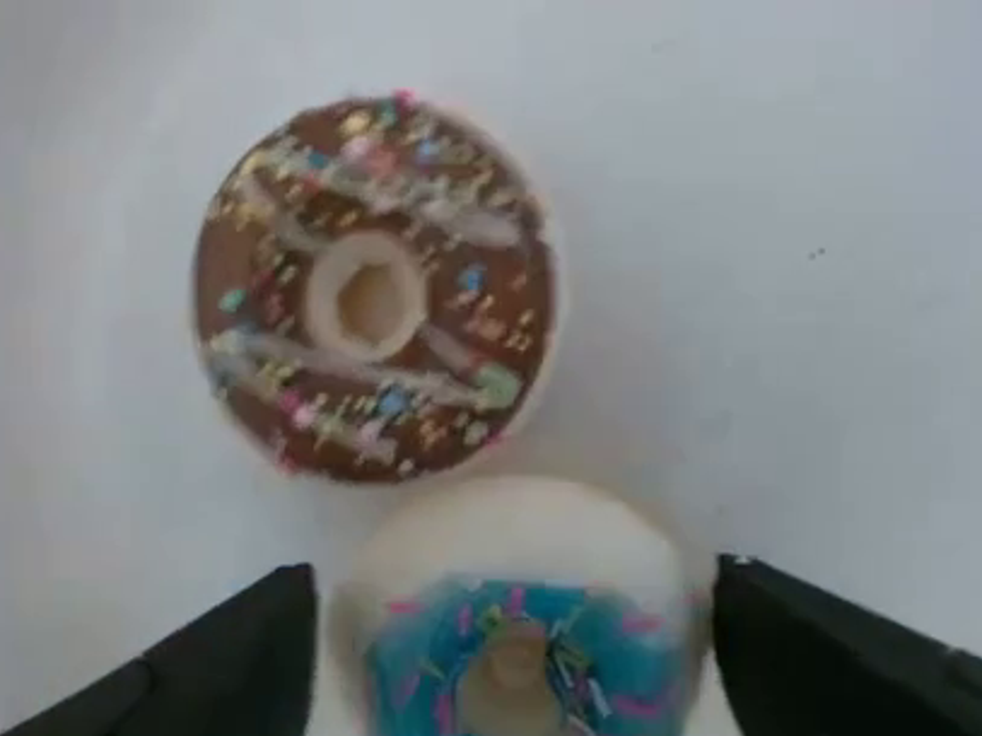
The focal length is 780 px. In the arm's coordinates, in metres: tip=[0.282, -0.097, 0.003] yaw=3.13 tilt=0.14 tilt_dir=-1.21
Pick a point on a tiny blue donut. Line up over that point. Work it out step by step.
Tiny blue donut: pixel (515, 688)
Going straight down, the gripper lands at: (508, 578)
Gap right in the picture ≈ 0.000 m
Gap up in the picture ≈ -0.007 m
Picture right, in the arm's axes = (cos(yaw), sin(yaw)) = (cos(3.13), sin(3.13)) = (-1.000, 0.012)
Picture up, in the arm's axes = (-sin(yaw), cos(yaw)) = (-0.012, -1.000)
Move = gap right × picture right + gap up × picture up = 0.000 × (-1.000, 0.012) + (-0.007) × (-0.012, -1.000) = (0.000, 0.007) m
Target = tip + move = (0.282, -0.097) + (0.000, 0.007) = (0.282, -0.090) m
Distance to move = √(0.000² + 0.007²) = 0.007 m
Lined up to begin with (within 0.02 m)? 0.007 < 0.02, so yes
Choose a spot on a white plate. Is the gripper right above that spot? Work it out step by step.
White plate: pixel (864, 290)
Going straight down, the gripper lands at: (508, 578)
Gap right in the picture ≈ 0.048 m
Gap up in the picture ≈ 0.040 m
Picture right, in the arm's axes = (cos(yaw), sin(yaw)) = (cos(3.13), sin(3.13)) = (-1.000, 0.012)
Picture up, in the arm's axes = (-sin(yaw), cos(yaw)) = (-0.012, -1.000)
Move = gap right × picture right + gap up × picture up = 0.048 × (-1.000, 0.012) + 0.040 × (-0.012, -1.000) = (-0.048, -0.039) m
Target = tip + move = (0.282, -0.097) + (-0.048, -0.039) = (0.234, -0.136) m
Distance to move = √((-0.048)² + (-0.039)²) = 0.062 m
Lined up (within 0.02 m)? 0.062 ≥ 0.02, so no
